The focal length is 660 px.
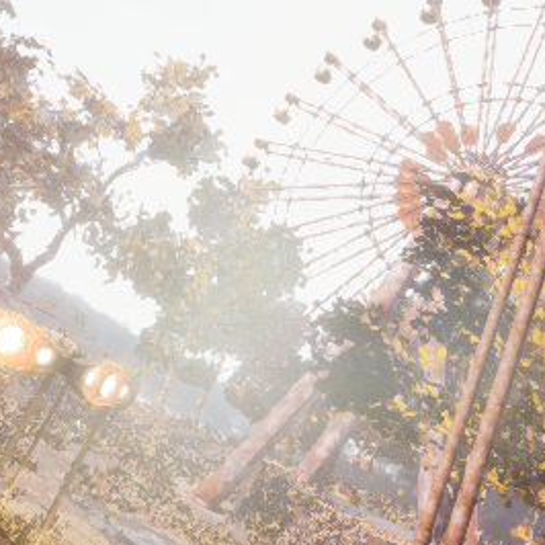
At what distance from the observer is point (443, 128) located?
5095 centimetres

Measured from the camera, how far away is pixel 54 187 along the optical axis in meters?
54.9

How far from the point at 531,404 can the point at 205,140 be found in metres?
51.1

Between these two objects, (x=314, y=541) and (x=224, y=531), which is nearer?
(x=224, y=531)

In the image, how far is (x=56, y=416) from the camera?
154 ft

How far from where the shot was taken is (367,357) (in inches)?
1202

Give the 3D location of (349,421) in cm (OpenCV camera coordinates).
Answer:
(543, 1008, 4963)

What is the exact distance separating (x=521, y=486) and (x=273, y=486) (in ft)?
70.9

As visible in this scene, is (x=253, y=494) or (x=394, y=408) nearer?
(x=394, y=408)

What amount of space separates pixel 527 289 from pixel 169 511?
31770 millimetres

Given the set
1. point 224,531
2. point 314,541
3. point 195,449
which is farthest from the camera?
point 195,449

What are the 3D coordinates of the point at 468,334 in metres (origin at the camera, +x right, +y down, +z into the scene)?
(7.22, 2.06, 25.26)

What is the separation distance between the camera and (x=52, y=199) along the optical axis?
58420 mm

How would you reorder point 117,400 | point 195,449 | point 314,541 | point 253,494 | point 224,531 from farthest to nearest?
1. point 195,449
2. point 253,494
3. point 314,541
4. point 224,531
5. point 117,400

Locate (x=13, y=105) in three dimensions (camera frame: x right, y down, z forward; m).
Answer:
(-20.99, -13.70, 50.86)

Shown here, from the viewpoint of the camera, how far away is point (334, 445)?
49697 mm

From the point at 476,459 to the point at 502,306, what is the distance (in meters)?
2.96

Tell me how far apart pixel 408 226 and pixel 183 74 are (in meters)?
30.9

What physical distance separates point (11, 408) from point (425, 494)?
996 inches

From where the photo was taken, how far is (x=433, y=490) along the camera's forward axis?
830 centimetres

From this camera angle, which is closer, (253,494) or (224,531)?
(224,531)

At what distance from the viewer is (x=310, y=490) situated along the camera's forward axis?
46.9 metres

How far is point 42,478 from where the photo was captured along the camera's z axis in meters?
27.4
